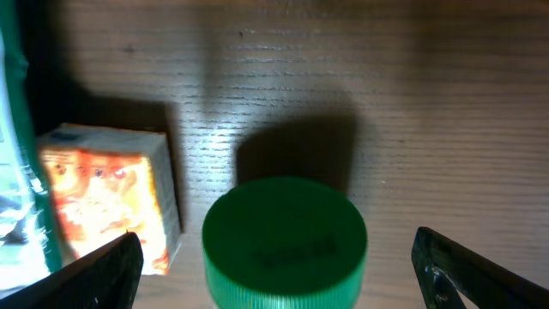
1. Tell me the x, y, z offset in cm from the gripper's fingertips to the green packet, along camera axes x right, y down, z forward.
[-10.5, 0.5, 2.4]
2. If the gripper's fingertips are the origin and the axes are the camera's (x right, y down, z forward), what are the green lid's coordinates in cm?
[0.5, -0.5, 1.5]
3. vector from the fingertips to the package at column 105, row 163, camera axes (x right, y down, z forward), in cm?
[-6.6, -3.1, 1.6]
